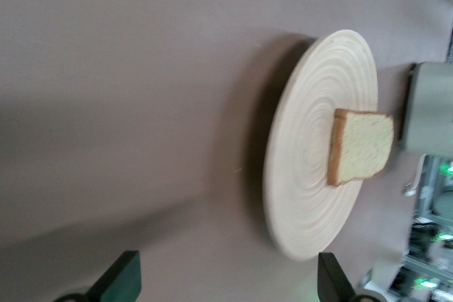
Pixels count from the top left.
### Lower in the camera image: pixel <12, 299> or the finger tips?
pixel <12, 299>

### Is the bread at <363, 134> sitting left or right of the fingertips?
right

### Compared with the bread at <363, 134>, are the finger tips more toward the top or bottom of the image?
bottom

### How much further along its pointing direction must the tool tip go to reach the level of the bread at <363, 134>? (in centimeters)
27.8

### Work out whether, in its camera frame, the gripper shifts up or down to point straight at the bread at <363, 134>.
up

